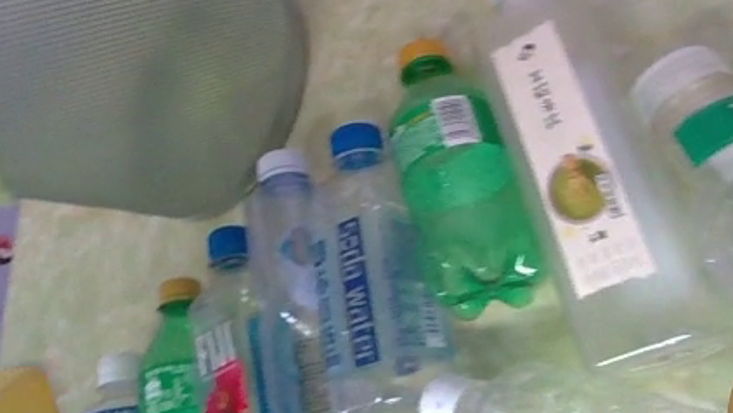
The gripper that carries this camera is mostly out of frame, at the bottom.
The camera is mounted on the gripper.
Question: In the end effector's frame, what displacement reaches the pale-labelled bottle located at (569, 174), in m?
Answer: Measured from the fingertips in the gripper frame, the pale-labelled bottle located at (569, 174) lies 0.078 m right, 0.063 m down and 0.181 m forward.

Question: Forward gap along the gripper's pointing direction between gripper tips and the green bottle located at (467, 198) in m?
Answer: 0.205 m forward.

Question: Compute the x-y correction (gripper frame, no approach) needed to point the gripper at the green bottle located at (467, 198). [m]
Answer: To center the green bottle located at (467, 198) on the tool axis, the gripper moves 0.039 m right and 0.089 m down.

